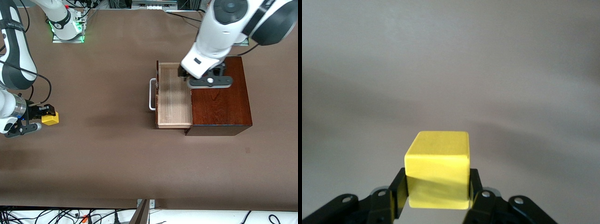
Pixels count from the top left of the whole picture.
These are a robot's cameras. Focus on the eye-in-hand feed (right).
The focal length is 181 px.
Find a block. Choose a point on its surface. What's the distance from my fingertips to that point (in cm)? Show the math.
Where the fingertips would meet: pixel (440, 178), depth ≈ 16.4 cm
Block: pixel (437, 156), depth ≈ 13.2 cm
Forward = object depth - fingertip depth = 13.2 - 16.4 = -3.2 cm
Right of the fingertips ≈ 0.0 cm
Down from the fingertips ≈ -2.8 cm
Straight-line distance = √(forward² + right² + down²) = √((-3.2)² + 0.0² + (-2.8)²) = 4.3 cm
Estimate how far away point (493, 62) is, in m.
0.334
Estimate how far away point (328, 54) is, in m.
0.380
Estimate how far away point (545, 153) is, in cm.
36.3
